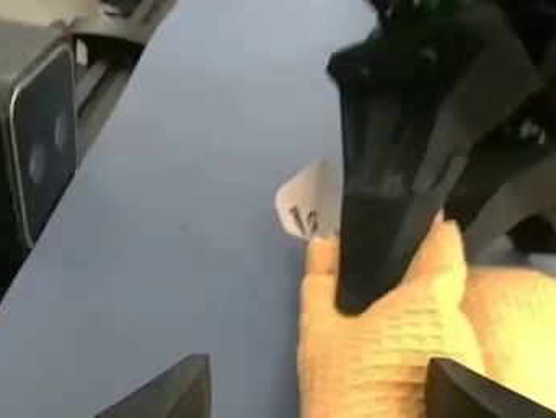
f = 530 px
Q: remaining fingertip advance to the small white tag, in cm? Round it.
A: Projected onto the approach axis, the distance from the fingertips to the small white tag comes to 8 centimeters.
Q: Would lining up on the cloth at (551, 353) mean heading right? Reply YES or NO.
A: YES.
Q: Along the gripper's pointing direction, would the cloth at (551, 353) lie beyond a 3 centimeters advance? Reply YES or NO.
A: YES.
